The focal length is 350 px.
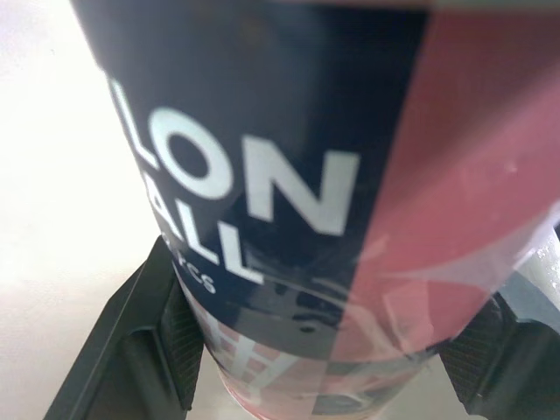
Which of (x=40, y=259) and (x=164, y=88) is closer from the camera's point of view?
(x=164, y=88)

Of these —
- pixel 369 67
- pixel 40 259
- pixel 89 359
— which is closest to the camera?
pixel 369 67

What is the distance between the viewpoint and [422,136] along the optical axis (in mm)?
38

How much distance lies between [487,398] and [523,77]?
0.194 ft

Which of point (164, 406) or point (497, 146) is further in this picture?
point (164, 406)

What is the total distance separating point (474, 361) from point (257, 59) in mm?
66

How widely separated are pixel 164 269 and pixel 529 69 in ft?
0.20

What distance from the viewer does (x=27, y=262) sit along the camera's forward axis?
0.11m

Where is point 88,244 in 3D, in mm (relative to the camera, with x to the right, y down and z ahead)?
(-65, 12, 116)

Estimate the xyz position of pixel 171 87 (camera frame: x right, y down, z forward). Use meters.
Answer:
(-0.013, -0.015, 0.042)

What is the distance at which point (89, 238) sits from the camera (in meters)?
0.12

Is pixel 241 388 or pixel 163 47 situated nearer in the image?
pixel 163 47

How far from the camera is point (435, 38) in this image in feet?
0.11

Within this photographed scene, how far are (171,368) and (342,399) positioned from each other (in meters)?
0.03

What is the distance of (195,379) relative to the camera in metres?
0.07

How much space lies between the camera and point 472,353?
0.07 meters

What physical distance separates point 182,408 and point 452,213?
0.06 meters

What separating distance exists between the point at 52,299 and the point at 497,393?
120 millimetres

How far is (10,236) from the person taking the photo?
0.11m

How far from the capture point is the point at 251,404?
7.8 centimetres

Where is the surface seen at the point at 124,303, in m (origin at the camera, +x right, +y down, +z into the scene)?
(-0.028, 0.016, 0.060)

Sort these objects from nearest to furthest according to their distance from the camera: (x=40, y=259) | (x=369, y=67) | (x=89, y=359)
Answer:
(x=369, y=67)
(x=89, y=359)
(x=40, y=259)

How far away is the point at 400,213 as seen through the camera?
4.4cm
